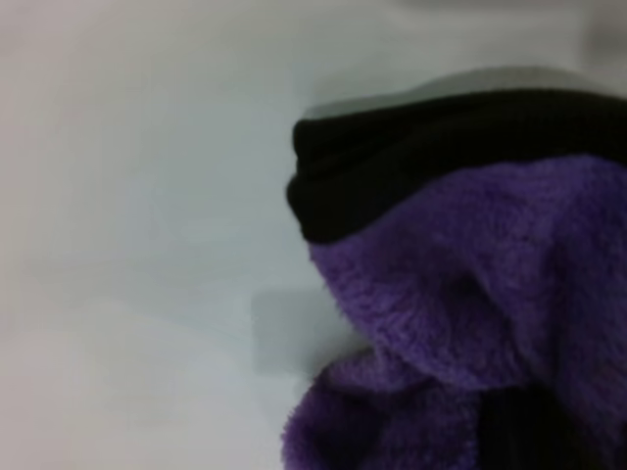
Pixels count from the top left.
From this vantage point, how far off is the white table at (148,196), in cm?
About 13.2 centimeters
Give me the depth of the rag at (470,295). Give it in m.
About 0.117 meters
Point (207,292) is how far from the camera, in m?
About 0.138 meters
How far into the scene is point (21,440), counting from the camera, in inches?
About 6.5 inches
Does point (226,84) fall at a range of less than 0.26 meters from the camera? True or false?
True
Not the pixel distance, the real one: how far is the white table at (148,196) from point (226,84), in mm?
About 31 millimeters
